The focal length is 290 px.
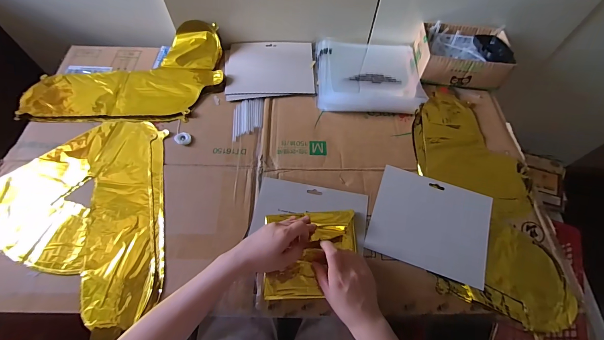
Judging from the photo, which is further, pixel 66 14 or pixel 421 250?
pixel 66 14

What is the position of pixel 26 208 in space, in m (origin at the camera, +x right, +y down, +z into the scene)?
(-0.478, 0.066, 0.510)

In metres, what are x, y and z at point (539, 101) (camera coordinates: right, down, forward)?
(1.010, -0.289, 1.249)

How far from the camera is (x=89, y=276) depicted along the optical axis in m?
0.462

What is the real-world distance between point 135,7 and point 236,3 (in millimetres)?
801

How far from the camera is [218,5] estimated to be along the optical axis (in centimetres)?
64.1

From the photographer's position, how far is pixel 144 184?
537mm

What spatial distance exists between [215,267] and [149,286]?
0.445 ft

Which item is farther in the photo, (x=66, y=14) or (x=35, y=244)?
(x=66, y=14)

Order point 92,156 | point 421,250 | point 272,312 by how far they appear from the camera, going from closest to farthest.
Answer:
1. point 272,312
2. point 421,250
3. point 92,156

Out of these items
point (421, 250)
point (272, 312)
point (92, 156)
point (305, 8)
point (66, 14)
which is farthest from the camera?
point (66, 14)

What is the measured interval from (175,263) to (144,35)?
1.121m

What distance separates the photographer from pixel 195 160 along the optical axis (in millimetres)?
566

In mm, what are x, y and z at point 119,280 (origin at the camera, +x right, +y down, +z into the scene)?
(-287, 173, 462)

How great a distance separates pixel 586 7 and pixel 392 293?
2.420ft

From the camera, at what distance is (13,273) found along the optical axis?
0.463 metres

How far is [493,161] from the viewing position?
566 mm

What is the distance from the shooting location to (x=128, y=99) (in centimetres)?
62.9

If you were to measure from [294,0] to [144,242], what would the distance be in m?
0.568

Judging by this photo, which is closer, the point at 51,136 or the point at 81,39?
the point at 51,136

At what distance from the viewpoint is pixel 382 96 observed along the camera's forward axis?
0.637m

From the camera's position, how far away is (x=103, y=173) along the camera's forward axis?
549 millimetres

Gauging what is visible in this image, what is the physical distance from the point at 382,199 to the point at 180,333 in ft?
1.233
